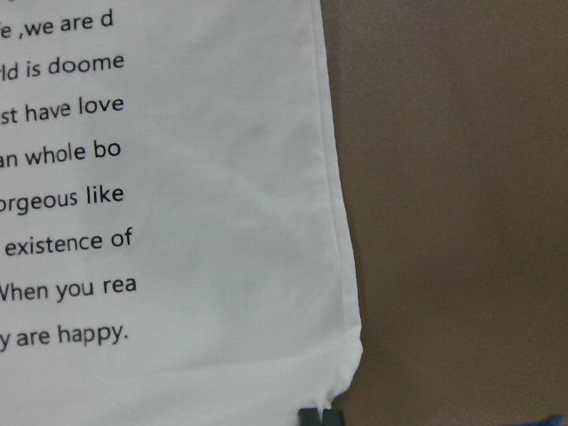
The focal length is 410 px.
what is distance of the surface at x=546, y=252 to the camera
Tell me briefly.
I'd estimate 7.5 inches.
Tell me how far into the scene the surface at x=136, y=213 sits, measured from the camera. Tell me briefly.
The depth is 7.9 inches.
Estimate the camera's range to the surface at x=253, y=302. Tell me briefly.
Looks like 7.7 inches.
Is the surface at x=204, y=48 more than 20 inches from where the picture was taken?
No
Tell me how far it is between the surface at x=405, y=337 and the surface at x=516, y=129. Tell me briefly.
It's about 4.4 inches.
Looking at this photo, what's the depth of the surface at x=405, y=337? Tell me briefly.
Estimated at 7.5 inches.
what depth is the surface at x=516, y=129 at
Tell me briefly.
About 7.6 inches.
Depth of the surface at x=246, y=395 from the viewer? Tell me briefly.
About 7.5 inches from the camera.
